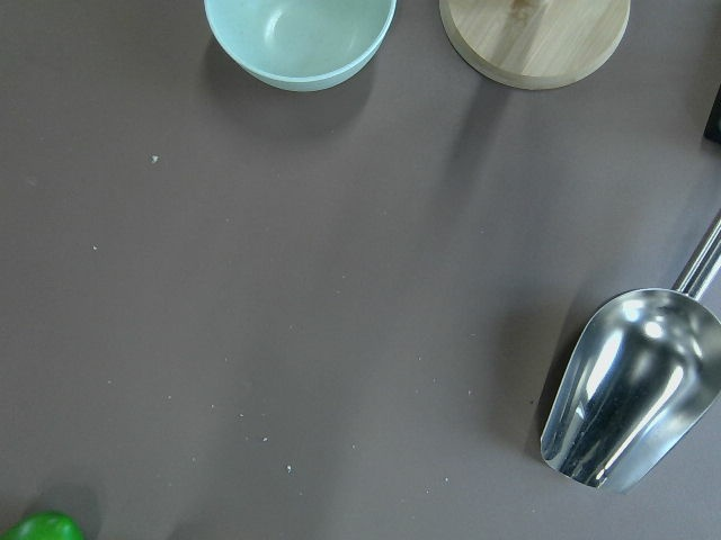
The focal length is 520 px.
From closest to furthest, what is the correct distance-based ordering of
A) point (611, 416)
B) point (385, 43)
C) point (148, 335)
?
1. point (611, 416)
2. point (148, 335)
3. point (385, 43)

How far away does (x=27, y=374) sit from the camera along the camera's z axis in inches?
15.25

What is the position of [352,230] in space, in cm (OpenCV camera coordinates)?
(-0.8, -2.9, 39.9)

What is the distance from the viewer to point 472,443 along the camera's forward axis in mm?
377

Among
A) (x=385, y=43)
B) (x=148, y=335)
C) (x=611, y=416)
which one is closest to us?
(x=611, y=416)

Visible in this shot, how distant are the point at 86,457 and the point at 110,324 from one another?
3.84 inches

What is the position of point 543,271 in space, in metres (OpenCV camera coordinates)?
(0.137, 0.002, 0.393)

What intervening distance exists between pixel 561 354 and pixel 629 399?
5.3 cm

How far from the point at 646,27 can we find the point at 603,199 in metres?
0.149

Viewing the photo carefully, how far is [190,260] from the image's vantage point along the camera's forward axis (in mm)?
397

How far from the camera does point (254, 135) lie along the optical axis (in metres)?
0.409

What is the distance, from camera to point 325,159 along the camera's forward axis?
406 mm

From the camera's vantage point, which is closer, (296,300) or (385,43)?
(296,300)

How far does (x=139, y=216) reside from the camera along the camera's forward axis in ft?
1.319

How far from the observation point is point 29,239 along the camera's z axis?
40.1 cm

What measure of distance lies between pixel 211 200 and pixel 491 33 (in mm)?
254

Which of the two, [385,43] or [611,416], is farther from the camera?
[385,43]

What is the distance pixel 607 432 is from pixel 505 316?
10.3 cm

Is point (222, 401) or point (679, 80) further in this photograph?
point (679, 80)

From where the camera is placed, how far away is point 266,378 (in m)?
0.385

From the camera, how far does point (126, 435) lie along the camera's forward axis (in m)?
0.381

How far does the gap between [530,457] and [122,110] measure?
40.9 centimetres

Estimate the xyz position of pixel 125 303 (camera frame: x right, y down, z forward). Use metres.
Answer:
(-0.179, 0.026, 0.393)
